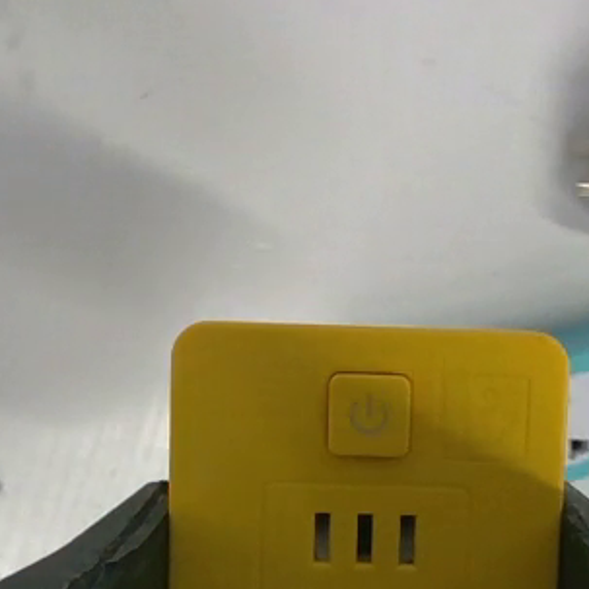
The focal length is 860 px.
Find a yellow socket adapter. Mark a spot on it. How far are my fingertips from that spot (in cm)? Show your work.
Where the fingertips would meet: at (359, 506), depth ≈ 14.9 cm
Yellow socket adapter: at (438, 485), depth ≈ 12.3 cm
Ahead = object depth - fingertip depth = 12.3 - 14.9 = -2.6 cm
Right of the fingertips ≈ 1.2 cm
Down from the fingertips ≈ -0.6 cm
Straight-line distance = √(ahead² + right² + down²) = √((-2.6)² + 1.2² + (-0.6)²) = 2.9 cm
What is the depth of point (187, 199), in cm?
25.2
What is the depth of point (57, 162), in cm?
23.2
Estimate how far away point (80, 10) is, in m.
0.23
